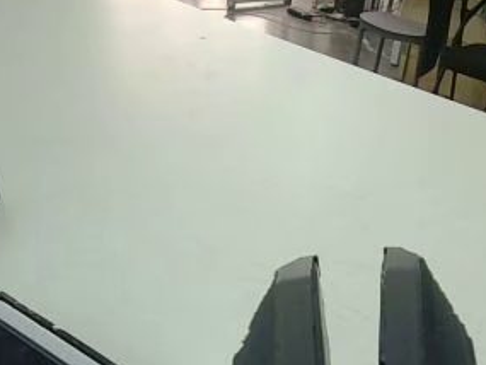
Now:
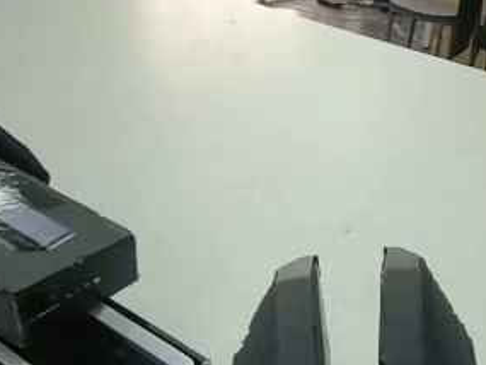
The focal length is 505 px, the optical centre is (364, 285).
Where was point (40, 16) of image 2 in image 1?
[1, 22]
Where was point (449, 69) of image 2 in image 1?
[415, 96]
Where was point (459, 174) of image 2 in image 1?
[426, 207]
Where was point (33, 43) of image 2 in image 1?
out of view
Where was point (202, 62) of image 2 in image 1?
[171, 79]
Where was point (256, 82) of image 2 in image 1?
[226, 103]
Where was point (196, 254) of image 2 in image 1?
[163, 286]
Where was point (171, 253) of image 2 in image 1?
[137, 284]
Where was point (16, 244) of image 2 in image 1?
moved
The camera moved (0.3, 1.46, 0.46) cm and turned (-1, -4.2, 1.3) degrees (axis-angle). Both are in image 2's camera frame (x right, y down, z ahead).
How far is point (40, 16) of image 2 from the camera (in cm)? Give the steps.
Same point in image 1: (1, 22)
Lens distortion: small
Corrected for the turn = (1, 22) rotated by (1, 4.2, -1.3) degrees = (46, 31)
Parallax in y = 31 - 16 = 15 px
Pixels from centre = 31 - 285 = -254 px
Depth = (focal length * move down - pixels from centre * move ahead) / parallax = (505 * 1.46 - (-254) * 0.46) / 15 = (737.3 - (-116.84)) / 15 = 854.14 / 15 = 56.9 cm
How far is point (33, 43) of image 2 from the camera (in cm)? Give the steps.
Same point in image 1: out of view, so can't triangulate
Depth by eye ~ 50.4 cm
